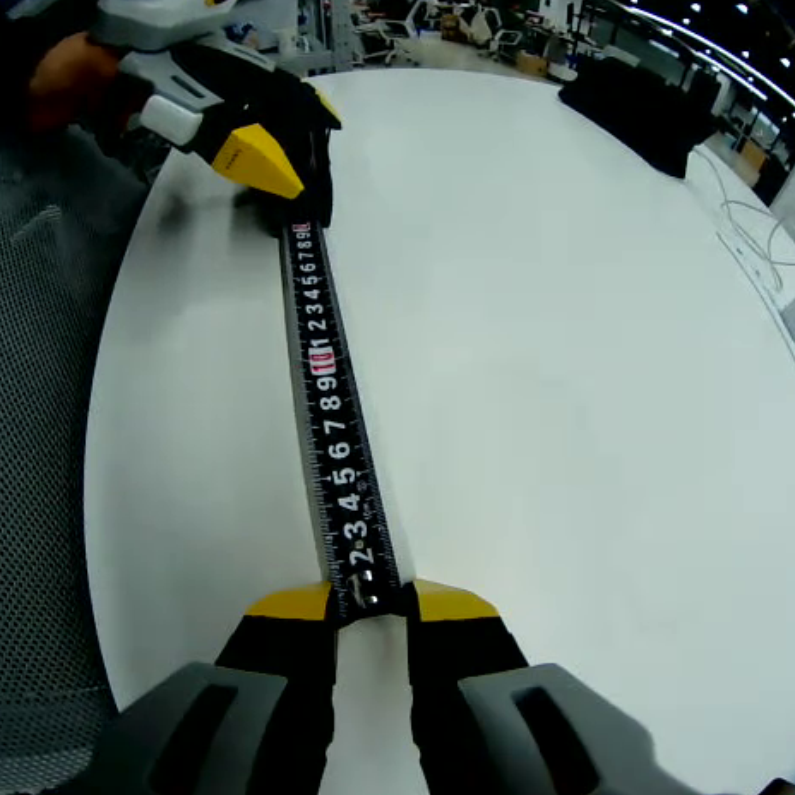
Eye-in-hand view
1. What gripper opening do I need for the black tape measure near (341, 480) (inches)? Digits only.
1.0
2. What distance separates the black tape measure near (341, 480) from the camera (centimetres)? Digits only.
13.0
